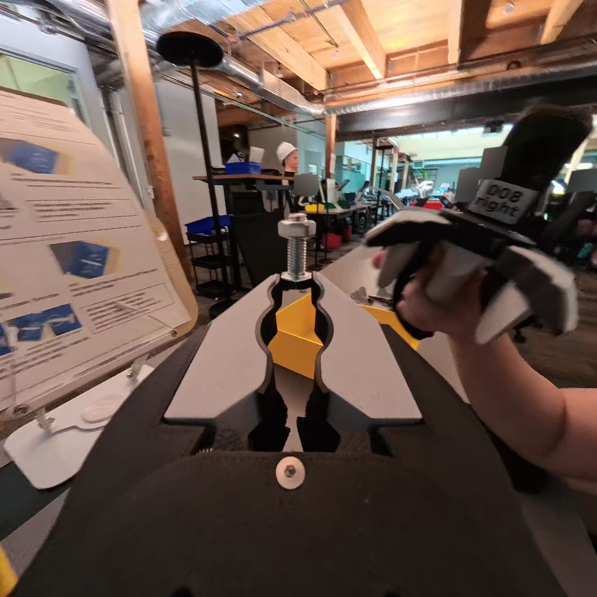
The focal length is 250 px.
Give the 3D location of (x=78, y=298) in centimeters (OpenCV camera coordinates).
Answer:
(-30.1, 0.0, 34.3)

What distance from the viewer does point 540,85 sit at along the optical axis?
4.27 metres

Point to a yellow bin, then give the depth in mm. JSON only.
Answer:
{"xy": [295, 342], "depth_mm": 497}

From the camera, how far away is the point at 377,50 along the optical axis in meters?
4.33

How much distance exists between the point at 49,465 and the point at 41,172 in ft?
1.34

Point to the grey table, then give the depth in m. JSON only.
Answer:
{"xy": [445, 361], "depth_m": 0.578}

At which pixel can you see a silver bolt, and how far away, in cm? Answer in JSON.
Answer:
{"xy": [295, 255], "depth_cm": 12.8}

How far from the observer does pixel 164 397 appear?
69 mm

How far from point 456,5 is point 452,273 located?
4766mm

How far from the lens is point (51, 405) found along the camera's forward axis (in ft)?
1.87

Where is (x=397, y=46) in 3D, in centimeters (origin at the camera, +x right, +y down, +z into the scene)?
(177.6, -451.4, 449.2)

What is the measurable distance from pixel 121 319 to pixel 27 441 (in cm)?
24.4

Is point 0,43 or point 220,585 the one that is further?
point 0,43

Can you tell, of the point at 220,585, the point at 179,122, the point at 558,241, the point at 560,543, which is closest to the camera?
the point at 220,585

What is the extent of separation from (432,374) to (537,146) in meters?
0.21

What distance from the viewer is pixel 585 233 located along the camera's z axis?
3281 mm

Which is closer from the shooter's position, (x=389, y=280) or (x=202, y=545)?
(x=202, y=545)

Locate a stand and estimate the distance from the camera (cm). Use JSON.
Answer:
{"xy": [71, 258], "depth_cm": 34.2}

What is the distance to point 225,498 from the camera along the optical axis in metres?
0.05

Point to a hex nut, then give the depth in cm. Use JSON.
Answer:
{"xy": [297, 228], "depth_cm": 12.1}

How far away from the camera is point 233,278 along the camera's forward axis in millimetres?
2875

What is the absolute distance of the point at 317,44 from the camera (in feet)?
14.51
